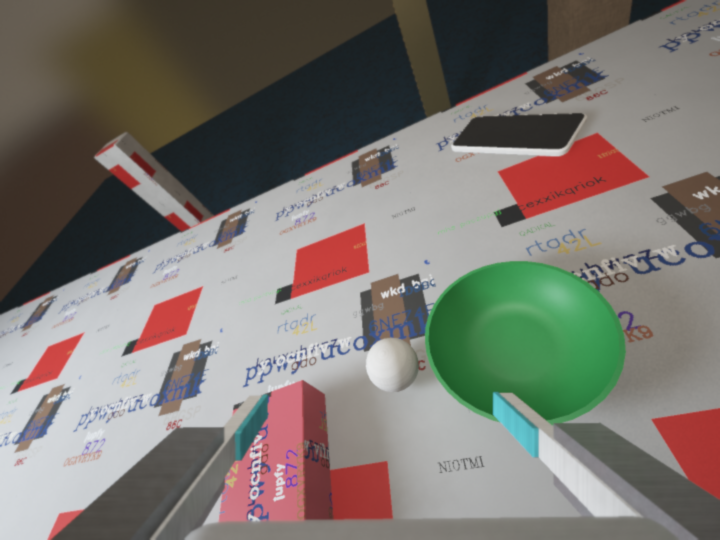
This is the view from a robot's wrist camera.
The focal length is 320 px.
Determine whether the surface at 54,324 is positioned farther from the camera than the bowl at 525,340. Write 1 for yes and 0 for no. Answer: 1
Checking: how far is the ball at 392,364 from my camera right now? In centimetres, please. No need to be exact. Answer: Around 24 centimetres
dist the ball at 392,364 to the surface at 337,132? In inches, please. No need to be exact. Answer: Around 95 inches
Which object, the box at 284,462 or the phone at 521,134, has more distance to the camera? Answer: The phone
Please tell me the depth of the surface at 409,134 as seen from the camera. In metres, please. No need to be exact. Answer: Around 0.51 metres
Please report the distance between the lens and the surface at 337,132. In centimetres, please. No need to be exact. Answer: Around 239 centimetres
